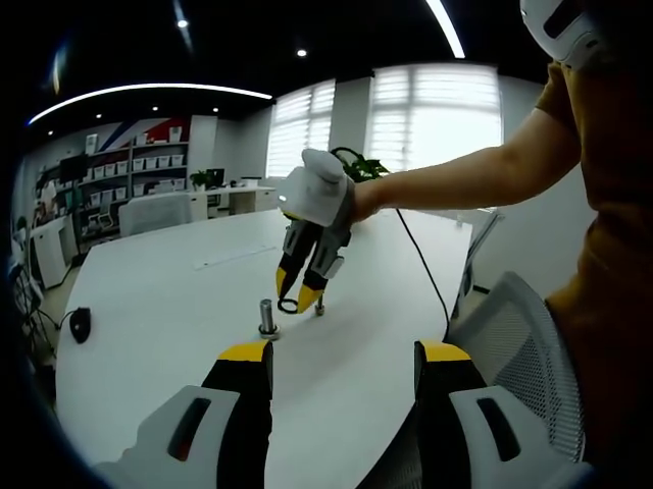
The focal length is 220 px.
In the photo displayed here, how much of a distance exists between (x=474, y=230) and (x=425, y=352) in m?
2.291

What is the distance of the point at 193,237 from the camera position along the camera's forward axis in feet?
2.416

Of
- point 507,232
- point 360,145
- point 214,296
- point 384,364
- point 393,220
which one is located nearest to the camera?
point 384,364

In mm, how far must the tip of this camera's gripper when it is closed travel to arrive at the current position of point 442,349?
57

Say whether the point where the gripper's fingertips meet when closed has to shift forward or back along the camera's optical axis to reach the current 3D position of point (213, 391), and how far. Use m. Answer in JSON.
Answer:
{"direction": "back", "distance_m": 0.057}

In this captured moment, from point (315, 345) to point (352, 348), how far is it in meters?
0.058

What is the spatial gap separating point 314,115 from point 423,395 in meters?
3.841

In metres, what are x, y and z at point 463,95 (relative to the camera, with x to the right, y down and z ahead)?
(1.456, -1.761, 1.628)

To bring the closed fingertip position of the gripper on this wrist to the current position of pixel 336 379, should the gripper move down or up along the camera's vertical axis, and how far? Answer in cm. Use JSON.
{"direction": "down", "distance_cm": 11.3}

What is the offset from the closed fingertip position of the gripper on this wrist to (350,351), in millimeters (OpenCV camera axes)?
(21, 97, 191)

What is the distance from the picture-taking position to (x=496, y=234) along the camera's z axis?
174.7 cm

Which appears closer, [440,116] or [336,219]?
[336,219]

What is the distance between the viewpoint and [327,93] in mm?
2837

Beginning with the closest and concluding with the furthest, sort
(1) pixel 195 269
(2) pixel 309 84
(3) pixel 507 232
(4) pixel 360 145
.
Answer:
(1) pixel 195 269
(3) pixel 507 232
(4) pixel 360 145
(2) pixel 309 84

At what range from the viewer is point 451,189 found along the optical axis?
252mm

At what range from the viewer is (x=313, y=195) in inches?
8.41

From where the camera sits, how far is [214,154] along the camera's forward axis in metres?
4.225

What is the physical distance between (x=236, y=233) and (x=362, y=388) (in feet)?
2.582

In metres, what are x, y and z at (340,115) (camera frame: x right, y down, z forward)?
(0.080, -1.967, 2.691)

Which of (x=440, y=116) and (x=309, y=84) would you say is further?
(x=309, y=84)

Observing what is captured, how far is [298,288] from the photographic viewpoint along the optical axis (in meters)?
0.477

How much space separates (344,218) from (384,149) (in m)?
2.597

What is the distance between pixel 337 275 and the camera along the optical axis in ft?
1.863

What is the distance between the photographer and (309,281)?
268 millimetres

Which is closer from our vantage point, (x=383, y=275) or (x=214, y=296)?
(x=214, y=296)

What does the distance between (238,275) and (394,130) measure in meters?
2.570

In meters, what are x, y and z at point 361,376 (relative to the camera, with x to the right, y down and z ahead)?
(0.037, 0.173, 0.260)
